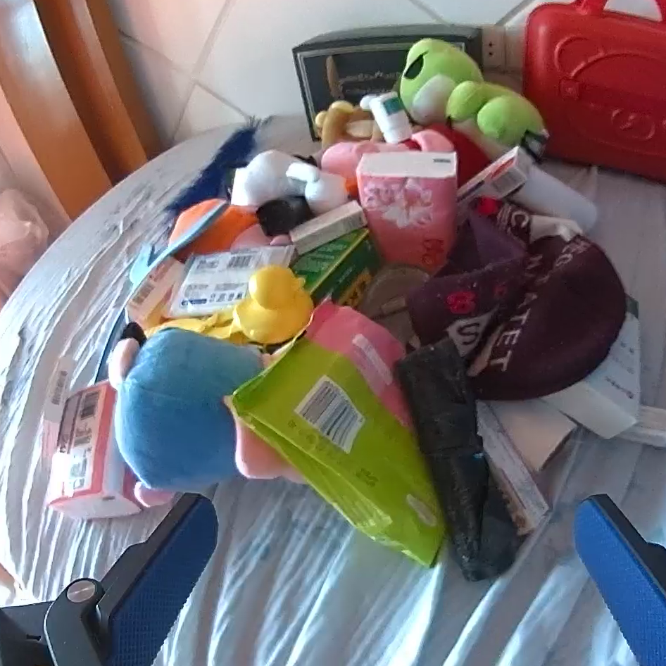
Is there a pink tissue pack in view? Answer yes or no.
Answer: yes
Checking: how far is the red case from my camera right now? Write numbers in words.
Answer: forty centimetres
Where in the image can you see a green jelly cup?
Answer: not found
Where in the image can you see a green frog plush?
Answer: column 461, row 93
